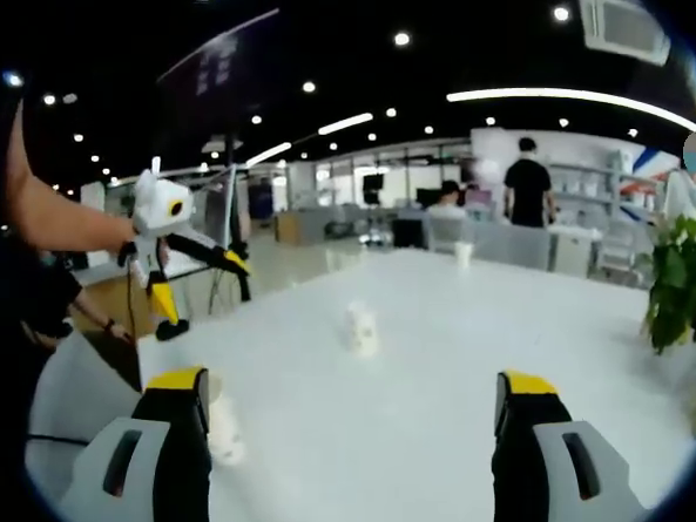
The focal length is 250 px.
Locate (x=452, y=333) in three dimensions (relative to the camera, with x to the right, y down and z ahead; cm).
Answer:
(21.5, 15.0, 46.6)

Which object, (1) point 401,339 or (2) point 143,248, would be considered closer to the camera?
(2) point 143,248

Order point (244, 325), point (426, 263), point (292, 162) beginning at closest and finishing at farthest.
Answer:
point (244, 325)
point (426, 263)
point (292, 162)

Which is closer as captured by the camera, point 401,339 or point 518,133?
point 401,339

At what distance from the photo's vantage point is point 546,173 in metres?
1.642

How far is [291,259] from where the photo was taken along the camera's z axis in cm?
444.6

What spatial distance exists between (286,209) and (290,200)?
0.231 meters

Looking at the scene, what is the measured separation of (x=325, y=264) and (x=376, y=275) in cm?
323.9

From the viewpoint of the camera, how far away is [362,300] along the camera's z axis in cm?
66.6

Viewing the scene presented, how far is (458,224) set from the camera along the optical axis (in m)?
2.060

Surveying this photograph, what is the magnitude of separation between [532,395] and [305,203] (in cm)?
575.1

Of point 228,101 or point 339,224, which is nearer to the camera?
point 228,101

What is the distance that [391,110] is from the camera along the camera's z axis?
3.619 m

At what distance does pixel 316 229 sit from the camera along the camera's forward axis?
18.075ft

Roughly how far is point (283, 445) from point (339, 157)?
19.212ft

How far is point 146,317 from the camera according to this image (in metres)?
1.351

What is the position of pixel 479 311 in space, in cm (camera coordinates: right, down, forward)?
(32.4, 12.4, 54.5)

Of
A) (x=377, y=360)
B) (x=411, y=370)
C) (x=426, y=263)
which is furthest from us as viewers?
(x=426, y=263)

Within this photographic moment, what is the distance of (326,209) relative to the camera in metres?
5.591

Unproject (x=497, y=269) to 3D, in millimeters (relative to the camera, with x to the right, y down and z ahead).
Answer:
(587, 31, 858)

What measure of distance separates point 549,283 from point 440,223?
5.207 feet

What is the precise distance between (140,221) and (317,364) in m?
0.360

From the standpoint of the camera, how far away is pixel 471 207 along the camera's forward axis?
104.85 inches
